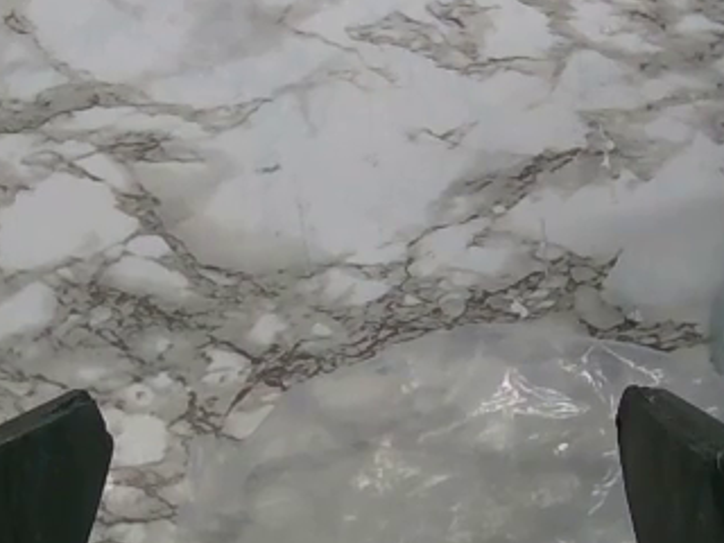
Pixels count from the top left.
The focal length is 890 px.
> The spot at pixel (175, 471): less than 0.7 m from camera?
yep
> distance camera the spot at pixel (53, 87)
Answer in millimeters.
396 mm
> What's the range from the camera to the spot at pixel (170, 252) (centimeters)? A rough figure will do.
38 cm
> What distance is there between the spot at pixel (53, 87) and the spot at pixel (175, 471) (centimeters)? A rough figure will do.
18 cm
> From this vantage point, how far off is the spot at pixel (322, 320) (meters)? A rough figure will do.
0.38 m
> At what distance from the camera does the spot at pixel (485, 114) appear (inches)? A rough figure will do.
16 in
